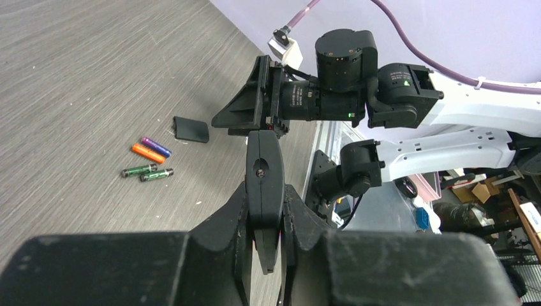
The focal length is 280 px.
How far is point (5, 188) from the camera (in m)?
0.27
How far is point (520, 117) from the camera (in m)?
0.36
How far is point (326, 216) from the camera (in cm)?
55.4
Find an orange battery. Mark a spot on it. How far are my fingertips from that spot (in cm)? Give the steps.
Where the fingertips would meet: pixel (264, 187), depth: about 14.9 cm
Orange battery: pixel (143, 151), depth: about 36.5 cm
Forward = object depth - fingertip depth = 36.5 - 14.9 = 21.6 cm
Right of the fingertips: about -16.5 cm
Down from the fingertips: about -2.2 cm
Straight-line distance = sqrt(forward^2 + right^2 + down^2) = sqrt(21.6^2 + (-16.5)^2 + (-2.2)^2) = 27.3 cm
